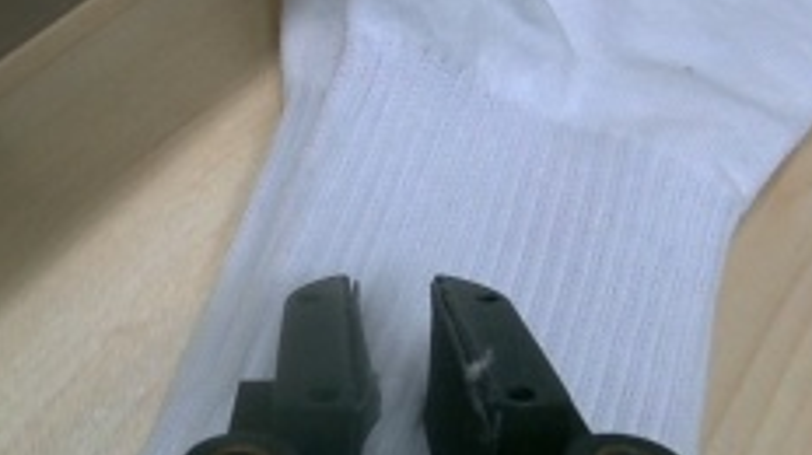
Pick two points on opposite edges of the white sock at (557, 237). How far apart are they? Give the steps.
True size ≈ 8.0 cm
Opposite edges: (293, 84), (708, 325)
Apparent size = √((708 - 293)² + (325 - 84)²) = 480 px
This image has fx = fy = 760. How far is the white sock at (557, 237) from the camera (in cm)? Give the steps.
Distance from the camera = focal length × true size / apparent size = 760 × 8.0 / 480 = 12.7 cm
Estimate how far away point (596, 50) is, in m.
0.155
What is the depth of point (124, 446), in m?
0.109
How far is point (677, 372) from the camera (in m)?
0.113
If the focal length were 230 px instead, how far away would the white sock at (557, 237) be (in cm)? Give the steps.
Distance from the camera = focal length × true size / apparent size = 230 × 8.0 / 480 = 3.8 cm
